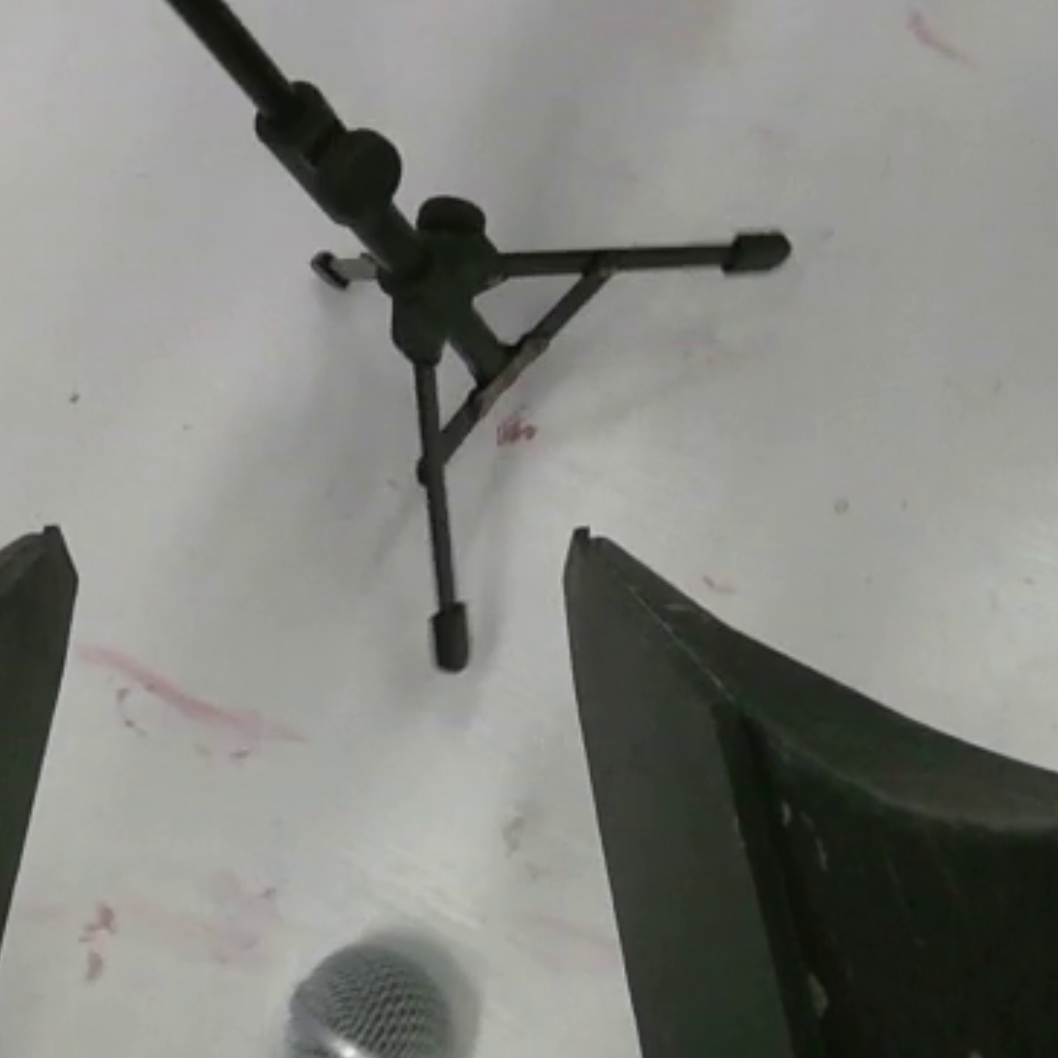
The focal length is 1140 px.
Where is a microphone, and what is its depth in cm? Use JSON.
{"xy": [367, 1021], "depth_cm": 32.7}
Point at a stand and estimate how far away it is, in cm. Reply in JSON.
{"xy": [437, 263], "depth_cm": 32.8}
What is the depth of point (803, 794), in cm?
7.4
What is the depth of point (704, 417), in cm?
41.5
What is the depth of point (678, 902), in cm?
10.2
